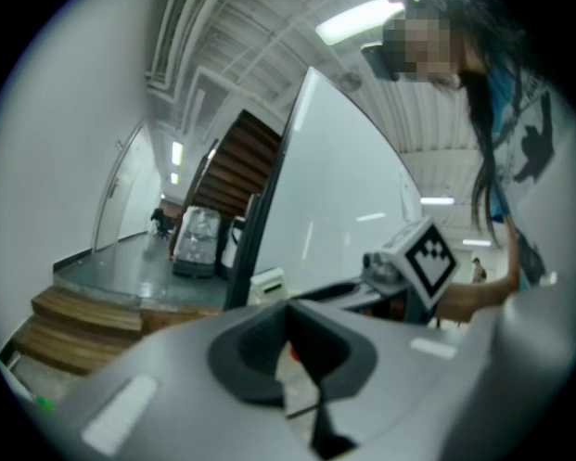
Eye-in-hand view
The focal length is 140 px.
Camera-to-surface at x=386, y=206 range? [meters] Return JSON.
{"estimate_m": 0.51}
What's the z-distance of the surface at x=204, y=172 from the camera? [meters] Return JSON.
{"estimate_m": 2.25}
What's the depth to the surface at x=241, y=121? [meters] Return JSON.
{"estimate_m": 1.66}
